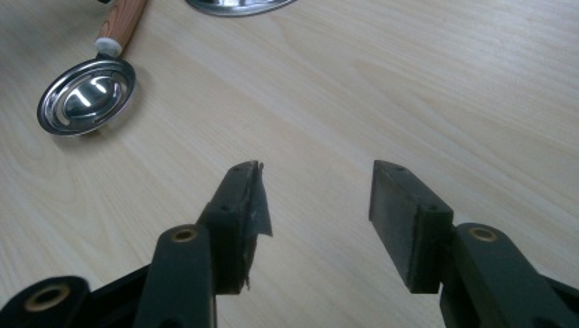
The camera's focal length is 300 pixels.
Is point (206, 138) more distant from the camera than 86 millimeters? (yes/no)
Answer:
yes
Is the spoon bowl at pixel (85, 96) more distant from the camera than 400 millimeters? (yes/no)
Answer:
no
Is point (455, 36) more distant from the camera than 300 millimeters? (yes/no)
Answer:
no
